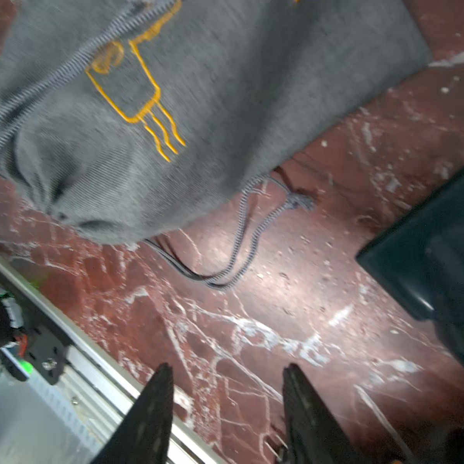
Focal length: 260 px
Question: Would a small rightward step of the gripper, as seen by the wrist camera, shrink its side-to-side gap to the drawstring at pixel [295, 200]?
Answer: yes

Question: Scanning the photo from its right edge to its left, does the centre come before or after the grey bag at pixel [156, 100]?
Answer: before

Question: If this image were split down the middle into two tiles, which tile would lack the part of the grey bag at pixel [156, 100], right or left?
Answer: right

Question: Scanning the gripper right-to-left across the camera view, does it line up with the drawstring at pixel [295, 200] after or before crossing where it is now?
Answer: before

